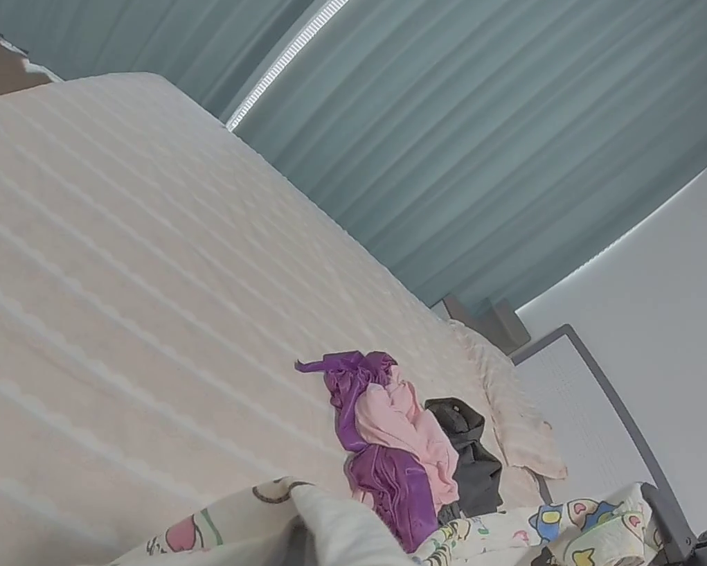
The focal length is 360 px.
the spot at pixel (523, 228) further than 80 centimeters from cam -> yes
From where this photo was taken, how far away is the spot at pixel (495, 479)? In cm, please. -> around 65.3 centimeters
Is the camera closer to the spot at pixel (575, 452) than to the spot at pixel (178, 327)? -> no
